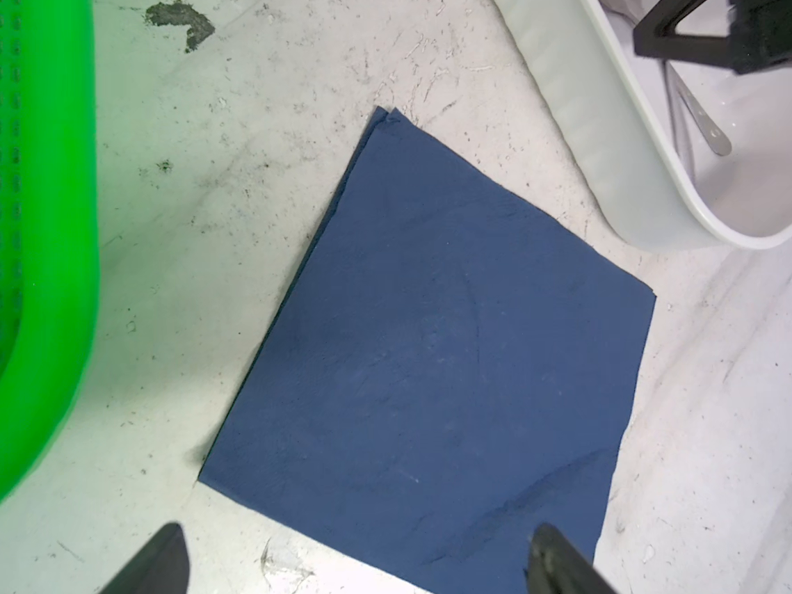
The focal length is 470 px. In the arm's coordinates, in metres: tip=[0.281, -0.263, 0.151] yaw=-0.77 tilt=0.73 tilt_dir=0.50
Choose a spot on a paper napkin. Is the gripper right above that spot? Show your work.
Paper napkin: at (430, 365)
Going straight down, the gripper lands at: (285, 470)
Offset right in the picture: about 0.073 m
Offset up in the picture: about 0.046 m
Picture right, in the arm's axes = (cos(yaw), sin(yaw)) = (cos(-0.77), sin(-0.77)) = (0.718, -0.696)
Picture up, in the arm's axes = (-sin(yaw), cos(yaw)) = (0.696, 0.718)
Move = offset right * picture right + offset up * picture up = 0.073 * (0.718, -0.696) + 0.046 * (0.696, 0.718) = (0.084, -0.018) m
Target = tip + move = (0.281, -0.263) + (0.084, -0.018) = (0.365, -0.281) m
Length of the move = sqrt(0.084^2 + (-0.018)^2) = 0.086 m
Lined up (within 0.02 m)? 0.086 >= 0.02, so no
